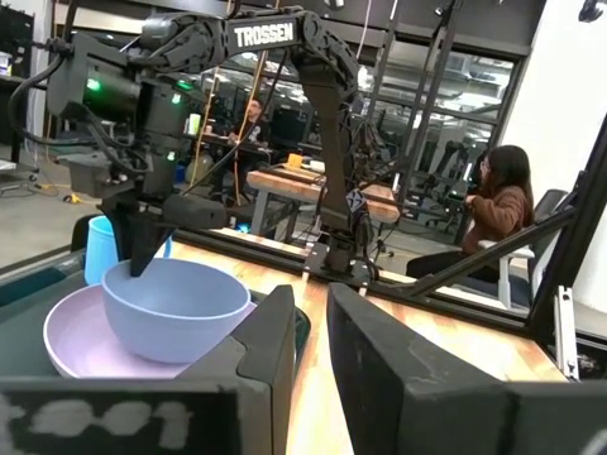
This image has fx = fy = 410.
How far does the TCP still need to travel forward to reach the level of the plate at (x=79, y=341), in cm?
24.5 cm
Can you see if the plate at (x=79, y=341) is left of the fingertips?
yes
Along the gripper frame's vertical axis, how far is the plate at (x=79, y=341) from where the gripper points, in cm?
18.5 cm down
